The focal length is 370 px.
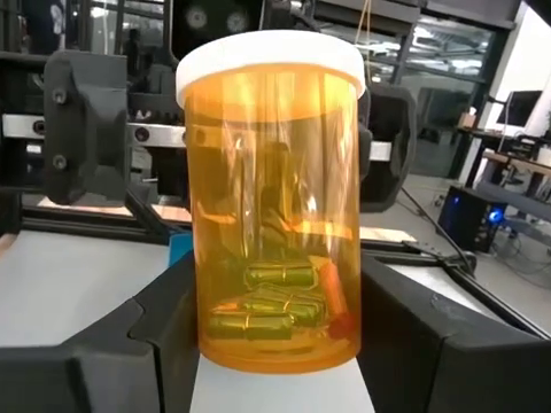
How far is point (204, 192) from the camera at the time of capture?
0.084 meters

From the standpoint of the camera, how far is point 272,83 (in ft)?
0.258

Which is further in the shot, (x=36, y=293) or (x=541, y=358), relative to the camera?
(x=36, y=293)

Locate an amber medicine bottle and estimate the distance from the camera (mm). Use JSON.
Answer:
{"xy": [269, 195], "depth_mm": 80}

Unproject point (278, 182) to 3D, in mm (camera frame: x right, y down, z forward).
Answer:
(0, -5, 80)

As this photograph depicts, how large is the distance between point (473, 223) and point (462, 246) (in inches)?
8.25

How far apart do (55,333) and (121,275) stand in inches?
4.91

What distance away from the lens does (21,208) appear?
513mm

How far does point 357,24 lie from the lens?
3897 mm

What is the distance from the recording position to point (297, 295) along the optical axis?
0.265 ft

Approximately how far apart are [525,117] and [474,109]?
1.973 feet

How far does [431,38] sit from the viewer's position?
4.489m

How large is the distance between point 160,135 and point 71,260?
1.320ft

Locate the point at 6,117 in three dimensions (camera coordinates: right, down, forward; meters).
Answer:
(-0.110, -0.036, 0.143)

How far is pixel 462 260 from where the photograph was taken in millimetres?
682

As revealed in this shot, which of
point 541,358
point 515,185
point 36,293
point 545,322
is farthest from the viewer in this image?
point 515,185

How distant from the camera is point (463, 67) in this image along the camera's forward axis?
15.295 feet

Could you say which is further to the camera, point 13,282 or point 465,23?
point 465,23
